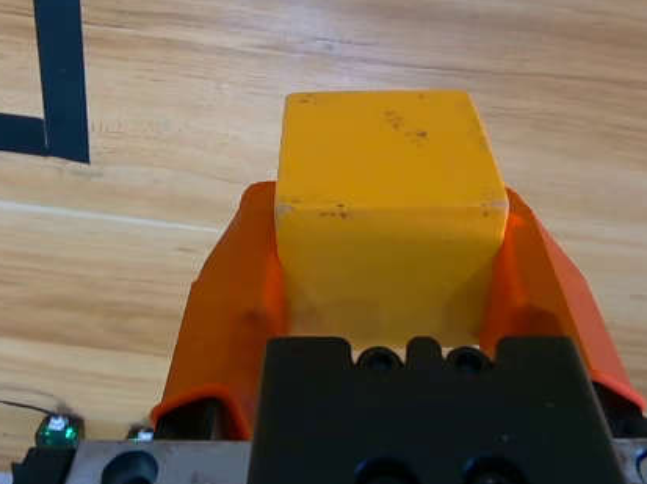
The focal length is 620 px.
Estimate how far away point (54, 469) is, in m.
0.08
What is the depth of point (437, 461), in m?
0.07
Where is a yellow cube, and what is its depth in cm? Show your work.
Position in the image: (390, 204)
Edges: (276, 219), (505, 219)
Size in pixels = 505 - 276 = 229 px
Actual size ≈ 4.5 cm
Distance from the camera = focal length · actual size / size in pixels = 620 · 4.5 / 229 = 12.2 cm
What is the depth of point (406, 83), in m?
0.27
